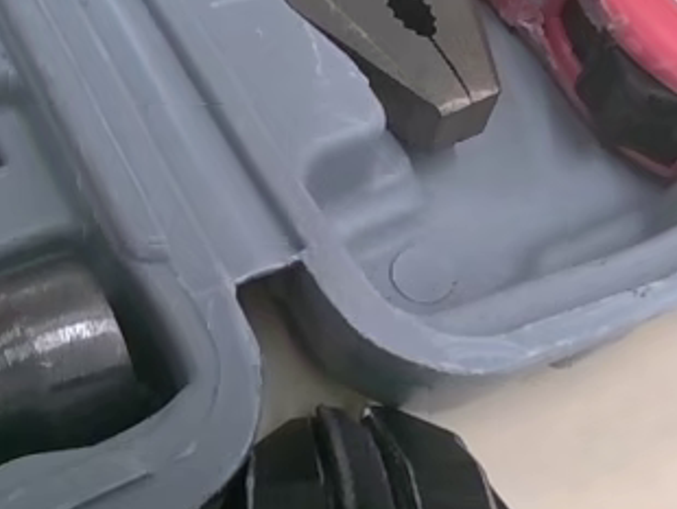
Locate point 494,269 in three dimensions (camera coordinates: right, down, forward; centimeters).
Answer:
(1.9, 0.2, 10.6)

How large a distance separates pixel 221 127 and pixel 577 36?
1.92 inches

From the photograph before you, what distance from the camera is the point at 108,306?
81mm

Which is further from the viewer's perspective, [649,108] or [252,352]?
[649,108]

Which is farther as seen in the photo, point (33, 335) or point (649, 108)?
point (649, 108)

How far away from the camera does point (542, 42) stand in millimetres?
120

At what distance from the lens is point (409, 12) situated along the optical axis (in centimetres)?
11.2

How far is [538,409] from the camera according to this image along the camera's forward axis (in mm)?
102

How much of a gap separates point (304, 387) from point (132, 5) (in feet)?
0.161

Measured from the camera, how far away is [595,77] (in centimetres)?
11.3

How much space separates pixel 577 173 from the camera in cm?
11.5

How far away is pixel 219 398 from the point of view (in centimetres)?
7.6

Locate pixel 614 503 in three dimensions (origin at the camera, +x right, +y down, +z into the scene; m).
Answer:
(0.032, 0.029, 0.099)

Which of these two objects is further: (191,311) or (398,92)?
(398,92)

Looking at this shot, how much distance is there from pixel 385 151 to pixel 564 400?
36 mm

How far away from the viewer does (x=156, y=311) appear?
8.2cm

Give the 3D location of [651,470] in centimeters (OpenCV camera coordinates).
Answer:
(3.7, 2.6, 10.2)

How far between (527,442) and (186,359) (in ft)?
0.142

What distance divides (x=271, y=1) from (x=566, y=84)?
0.040 m

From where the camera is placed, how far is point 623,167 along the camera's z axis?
0.378 ft

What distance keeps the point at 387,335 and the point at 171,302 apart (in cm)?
2.1
